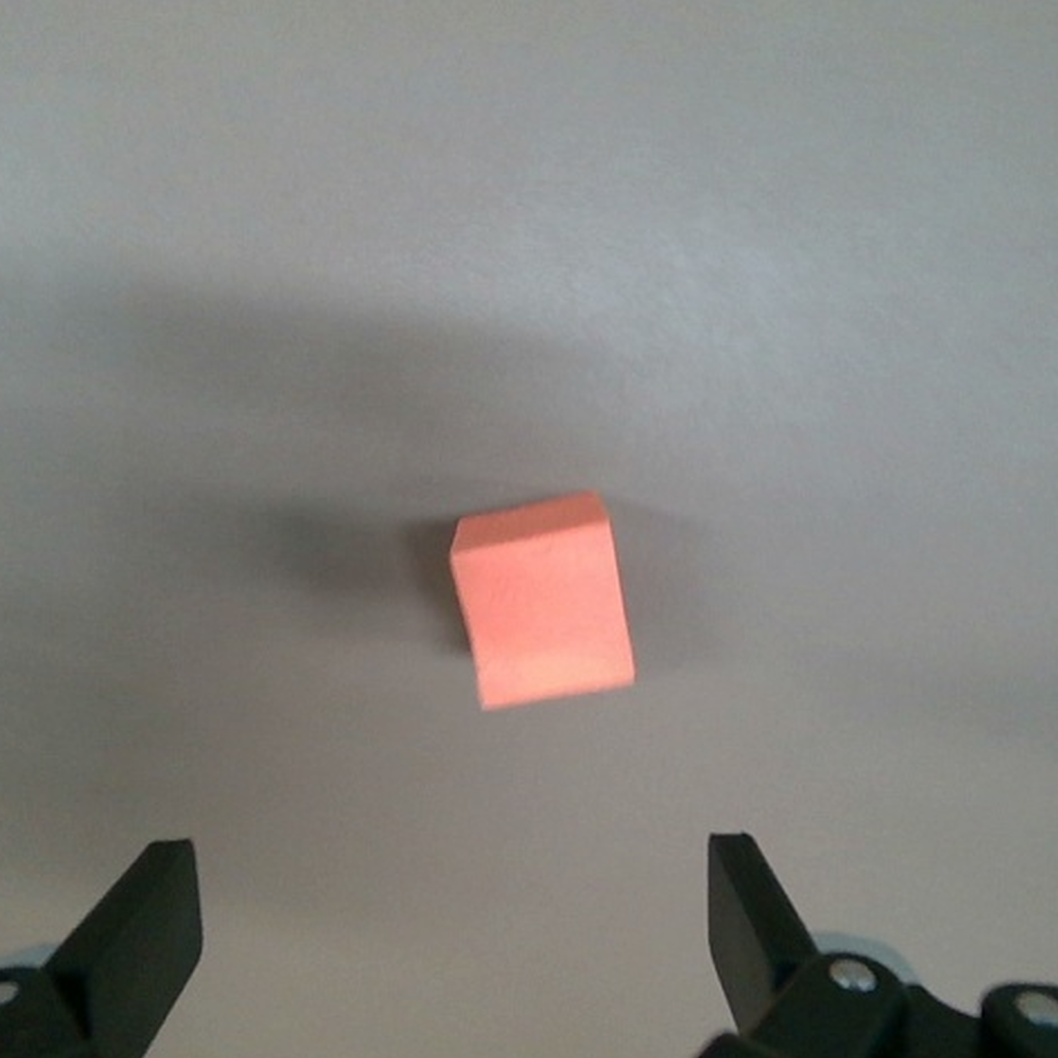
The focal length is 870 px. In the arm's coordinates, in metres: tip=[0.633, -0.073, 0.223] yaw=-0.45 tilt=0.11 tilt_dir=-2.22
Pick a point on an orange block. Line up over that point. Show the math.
Orange block: pixel (534, 568)
Where the gripper would land: (487, 602)
Error right in the image ≈ 0.017 m
Error up in the image ≈ 0.013 m
Image right, in the arm's axes = (cos(yaw), sin(yaw)) = (cos(-0.45), sin(-0.45)) = (0.900, -0.435)
Image up, in the arm's axes = (-sin(yaw), cos(yaw)) = (0.435, 0.900)
Move = error right · image right + error up · image up = 0.017 · (0.900, -0.435) + 0.013 · (0.435, 0.900) = (0.021, 0.004) m
New position = tip + move = (0.633, -0.073) + (0.021, 0.004) = (0.654, -0.069) m
Distance to move = √(0.021² + 0.004²) = 0.021 m
Already lined up (within 0.02 m)? 0.021 ≥ 0.02, so no
